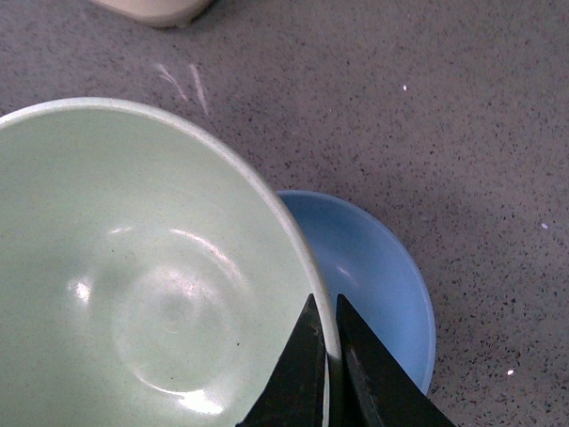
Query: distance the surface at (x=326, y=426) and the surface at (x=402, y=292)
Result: 115mm
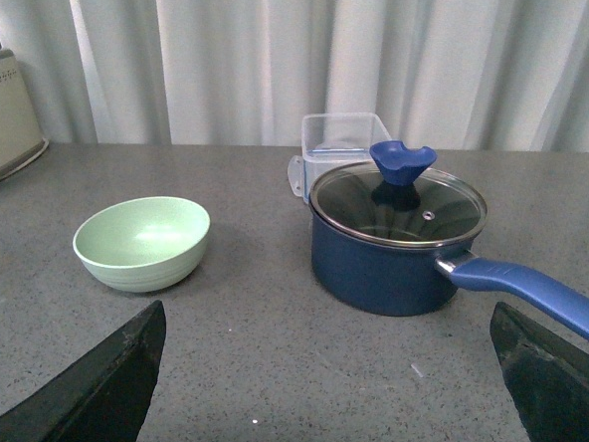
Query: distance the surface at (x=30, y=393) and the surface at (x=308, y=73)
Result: 599mm
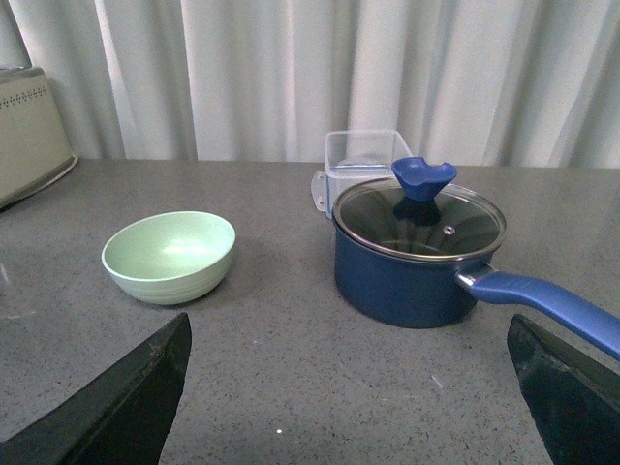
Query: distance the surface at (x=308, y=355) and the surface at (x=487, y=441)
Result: 149mm
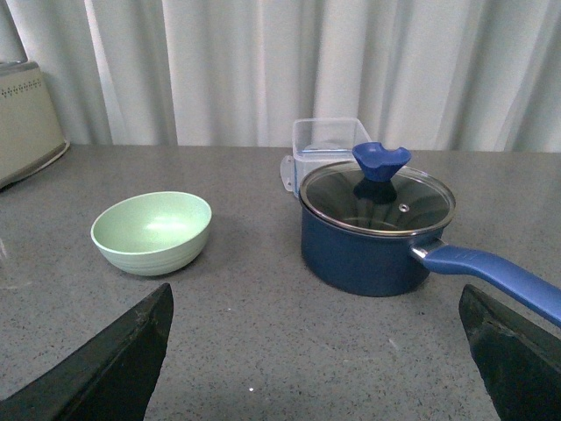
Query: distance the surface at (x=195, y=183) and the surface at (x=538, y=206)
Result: 556mm
